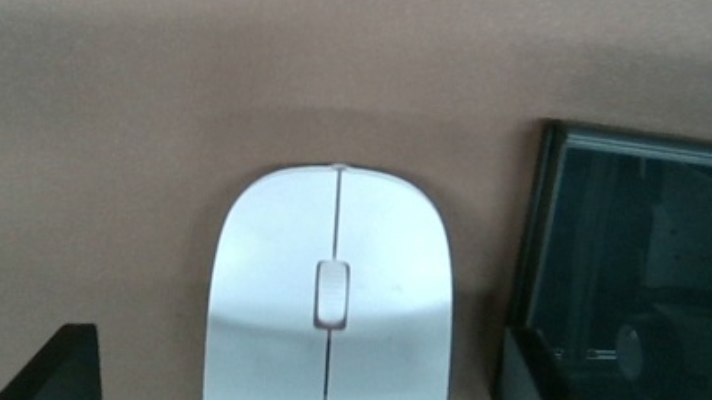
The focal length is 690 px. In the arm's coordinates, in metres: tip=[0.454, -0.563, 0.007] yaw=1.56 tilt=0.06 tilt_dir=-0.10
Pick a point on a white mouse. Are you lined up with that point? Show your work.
White mouse: pixel (331, 335)
Going straight down, the gripper lands at: (302, 371)
Error right in the picture ≈ 0.008 m
Error up in the picture ≈ 0.014 m
Picture right, in the arm's axes = (cos(yaw), sin(yaw)) = (cos(1.56), sin(1.56)) = (0.011, 1.000)
Picture up, in the arm's axes = (-sin(yaw), cos(yaw)) = (-1.000, 0.011)
Move = error right * picture right + error up * picture up = 0.008 * (0.011, 1.000) + 0.014 * (-1.000, 0.011) = (-0.014, 0.008) m
New position = tip + move = (0.454, -0.563) + (-0.014, 0.008) = (0.440, -0.555) m
Length of the move = sqrt((-0.014)^2 + 0.008^2) = 0.016 m
Lined up (within 0.02 m)? 0.016 < 0.02, so yes
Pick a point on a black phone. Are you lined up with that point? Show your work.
Black phone: pixel (696, 280)
Going straight down, the gripper lands at: (302, 371)
Error right in the picture ≈ 0.092 m
Error up in the picture ≈ 0.023 m
Picture right, in the arm's axes = (cos(yaw), sin(yaw)) = (cos(1.56), sin(1.56)) = (0.011, 1.000)
Picture up, in the arm's axes = (-sin(yaw), cos(yaw)) = (-1.000, 0.011)
Move = error right * picture right + error up * picture up = 0.092 * (0.011, 1.000) + 0.023 * (-1.000, 0.011) = (-0.022, 0.092) m
New position = tip + move = (0.454, -0.563) + (-0.022, 0.092) = (0.432, -0.471) m
Length of the move = sqrt((-0.022)^2 + 0.092^2) = 0.095 m
Lined up (within 0.02 m)? 0.095 >= 0.02, so no
